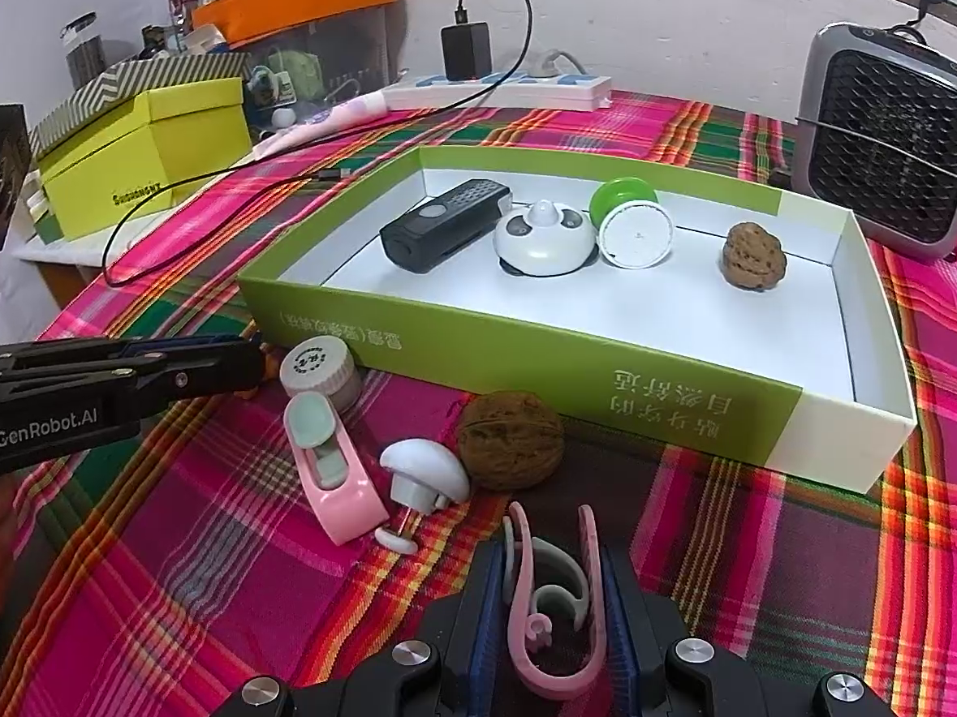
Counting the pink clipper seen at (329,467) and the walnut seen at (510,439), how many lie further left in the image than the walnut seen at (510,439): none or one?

One

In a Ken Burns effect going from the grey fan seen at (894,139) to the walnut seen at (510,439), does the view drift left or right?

Left

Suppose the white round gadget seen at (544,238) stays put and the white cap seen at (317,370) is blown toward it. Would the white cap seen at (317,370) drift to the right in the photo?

Yes

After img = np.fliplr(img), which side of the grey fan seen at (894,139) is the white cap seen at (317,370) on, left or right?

Right

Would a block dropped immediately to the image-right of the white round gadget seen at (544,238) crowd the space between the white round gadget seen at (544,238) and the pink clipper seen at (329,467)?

No

